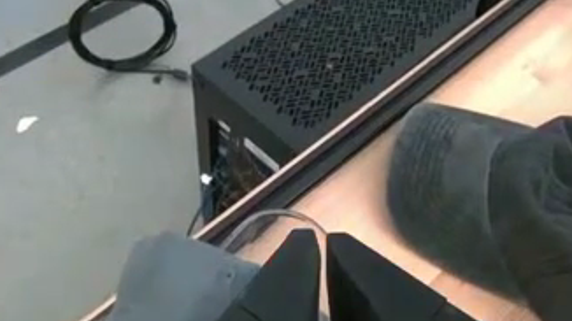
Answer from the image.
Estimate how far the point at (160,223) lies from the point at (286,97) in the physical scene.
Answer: 0.63 metres
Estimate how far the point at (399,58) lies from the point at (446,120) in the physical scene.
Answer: 0.50 metres
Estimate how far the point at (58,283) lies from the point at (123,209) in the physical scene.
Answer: 0.23 metres
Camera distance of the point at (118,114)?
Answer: 1.56 metres
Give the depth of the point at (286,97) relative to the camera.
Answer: 0.88 metres
